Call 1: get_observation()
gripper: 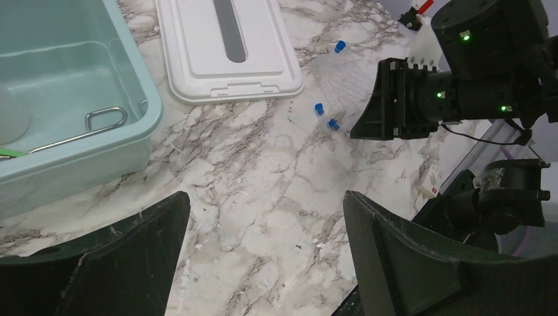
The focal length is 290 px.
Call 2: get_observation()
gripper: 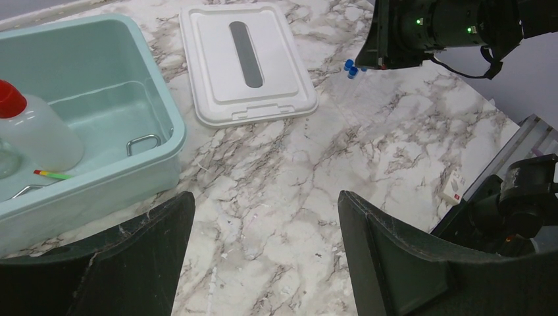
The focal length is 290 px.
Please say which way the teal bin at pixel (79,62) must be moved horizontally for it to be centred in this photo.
right
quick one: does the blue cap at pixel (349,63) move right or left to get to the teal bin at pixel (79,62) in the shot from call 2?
left
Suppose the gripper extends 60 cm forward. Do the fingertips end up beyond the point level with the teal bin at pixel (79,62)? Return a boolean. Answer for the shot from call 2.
True
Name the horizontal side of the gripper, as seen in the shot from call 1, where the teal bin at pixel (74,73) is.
left
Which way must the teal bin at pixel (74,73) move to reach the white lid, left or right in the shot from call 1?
right
